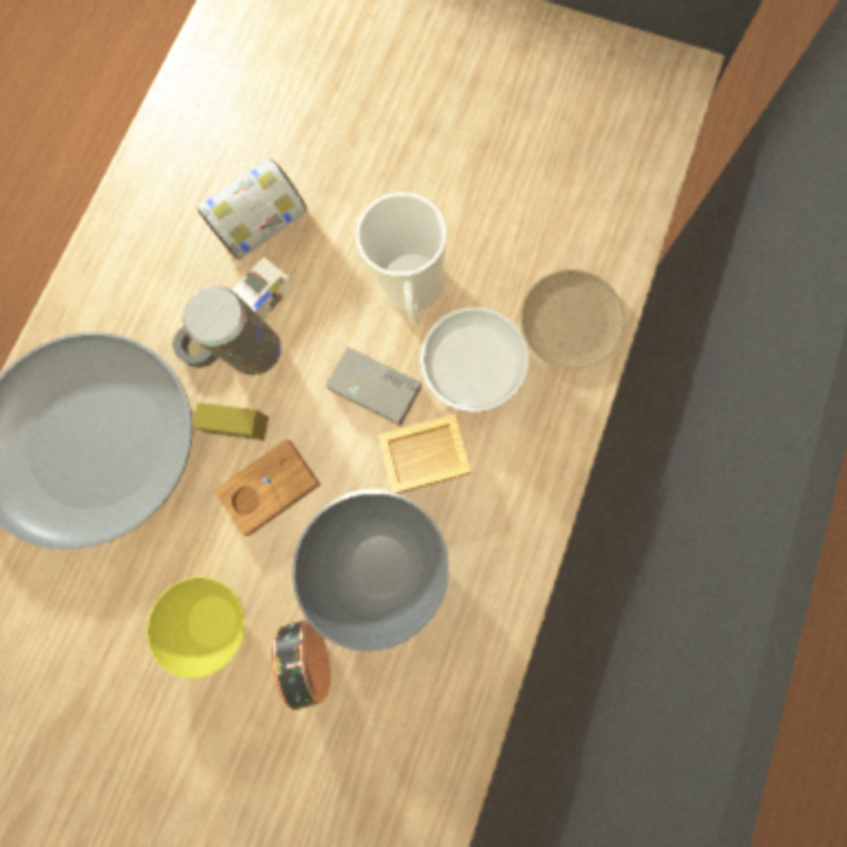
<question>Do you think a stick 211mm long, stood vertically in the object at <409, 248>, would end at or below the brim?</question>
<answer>no</answer>
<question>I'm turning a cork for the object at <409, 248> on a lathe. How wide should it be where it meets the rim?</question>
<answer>90mm</answer>
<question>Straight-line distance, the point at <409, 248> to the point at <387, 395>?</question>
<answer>192mm</answer>
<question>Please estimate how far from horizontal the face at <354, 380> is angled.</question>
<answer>0 degrees</answer>
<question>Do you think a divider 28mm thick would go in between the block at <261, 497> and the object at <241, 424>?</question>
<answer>no</answer>
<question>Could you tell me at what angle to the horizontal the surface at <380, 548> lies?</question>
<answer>1 degree</answer>
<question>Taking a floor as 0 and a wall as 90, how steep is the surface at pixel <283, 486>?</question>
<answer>1 degree</answer>
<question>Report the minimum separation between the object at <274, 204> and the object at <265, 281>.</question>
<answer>17mm</answer>
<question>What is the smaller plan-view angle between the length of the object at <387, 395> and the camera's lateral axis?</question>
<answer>28 degrees</answer>
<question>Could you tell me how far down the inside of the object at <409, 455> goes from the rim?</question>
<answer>21mm</answer>
